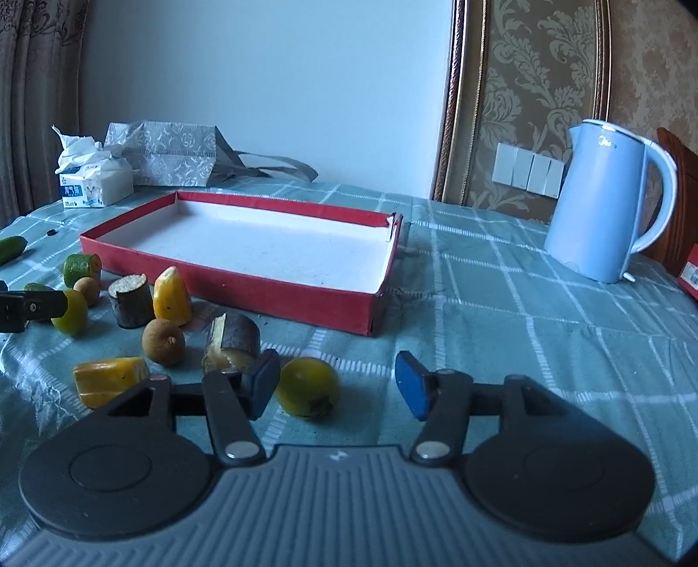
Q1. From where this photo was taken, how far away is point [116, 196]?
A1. About 479 mm.

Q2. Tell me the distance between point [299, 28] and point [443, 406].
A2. About 882 mm.

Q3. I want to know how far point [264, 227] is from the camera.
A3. About 398 mm.

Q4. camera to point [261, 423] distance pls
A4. About 159 mm.

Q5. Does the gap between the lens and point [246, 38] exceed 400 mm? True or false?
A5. True.

